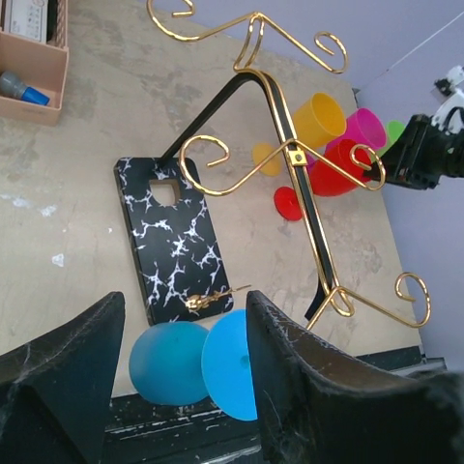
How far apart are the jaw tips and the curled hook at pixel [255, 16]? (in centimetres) About 34.9 centimetres.
